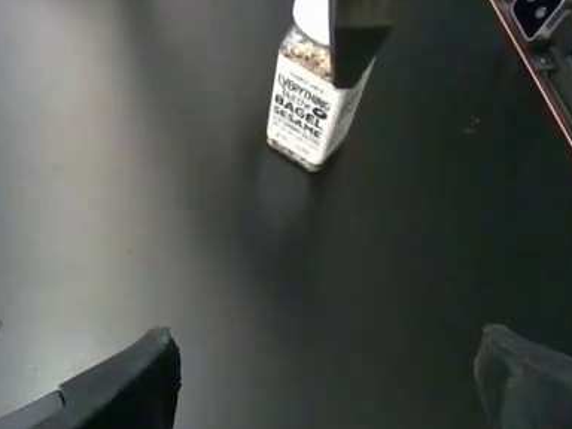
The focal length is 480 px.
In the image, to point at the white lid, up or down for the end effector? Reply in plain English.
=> Go up to aim at the white lid.
